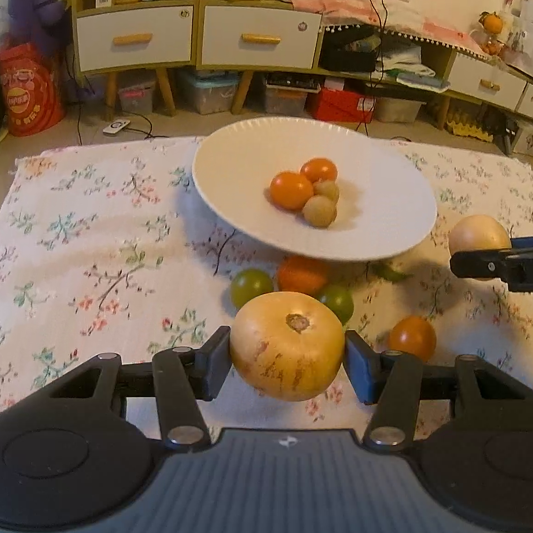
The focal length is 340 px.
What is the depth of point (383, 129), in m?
1.187
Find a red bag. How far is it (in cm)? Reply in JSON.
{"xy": [25, 74], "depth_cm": 75.1}
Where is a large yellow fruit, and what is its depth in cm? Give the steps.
Pixel: (286, 341)
Opposite edges: (231, 326), (340, 363)
Size in pixels = sqrt((340 - 231)^2 + (363 - 326)^2) = 115 px
Actual size: about 4.6 cm
Depth = focal length * actual size / size in pixels = 340 * 4.6 / 115 = 13.6 cm
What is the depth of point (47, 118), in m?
0.914
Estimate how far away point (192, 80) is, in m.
0.994
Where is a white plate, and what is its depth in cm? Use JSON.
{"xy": [385, 202], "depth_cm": 29.9}
